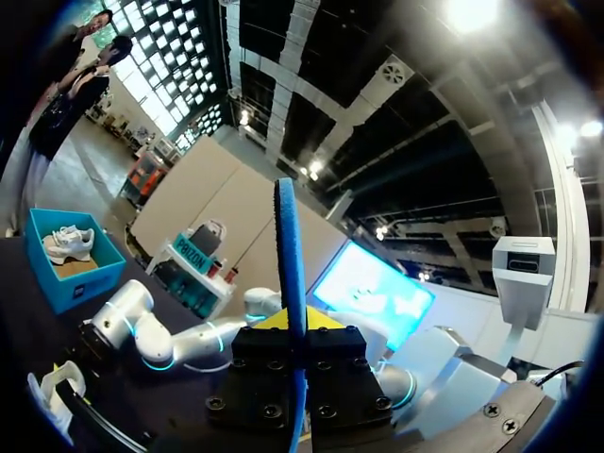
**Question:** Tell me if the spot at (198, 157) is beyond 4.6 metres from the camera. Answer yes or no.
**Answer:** No.

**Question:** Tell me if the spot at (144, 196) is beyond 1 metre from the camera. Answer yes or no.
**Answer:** Yes.

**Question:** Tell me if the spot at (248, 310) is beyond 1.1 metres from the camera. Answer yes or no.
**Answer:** No.

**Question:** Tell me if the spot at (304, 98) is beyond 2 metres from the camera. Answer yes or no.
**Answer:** Yes.

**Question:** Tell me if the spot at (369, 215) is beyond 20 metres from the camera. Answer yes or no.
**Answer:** No.

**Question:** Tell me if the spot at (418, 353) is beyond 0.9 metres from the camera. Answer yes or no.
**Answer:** No.

